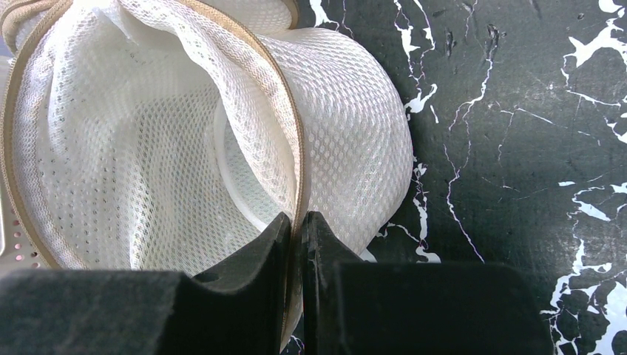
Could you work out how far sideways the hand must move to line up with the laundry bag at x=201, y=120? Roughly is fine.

Roughly 6 centimeters left.

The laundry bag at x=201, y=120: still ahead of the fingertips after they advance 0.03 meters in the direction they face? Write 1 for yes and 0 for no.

1

